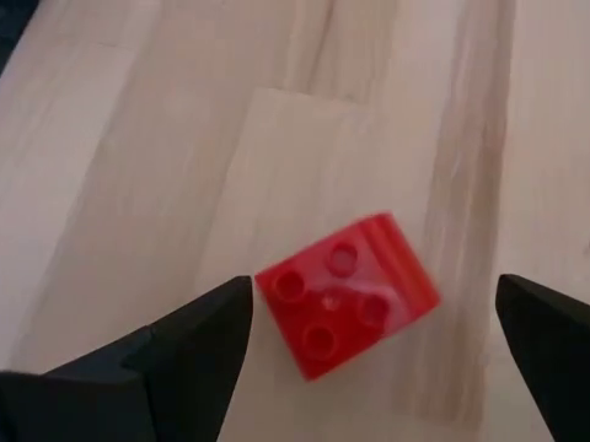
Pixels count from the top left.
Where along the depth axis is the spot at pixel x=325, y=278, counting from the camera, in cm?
10.3 cm
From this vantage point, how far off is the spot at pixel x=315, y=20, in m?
0.151 m
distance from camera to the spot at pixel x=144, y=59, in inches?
5.9 in
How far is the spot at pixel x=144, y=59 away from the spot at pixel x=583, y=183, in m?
0.161 m
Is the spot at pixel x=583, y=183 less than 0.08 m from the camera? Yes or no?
No
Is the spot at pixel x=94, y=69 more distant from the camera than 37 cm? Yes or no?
No
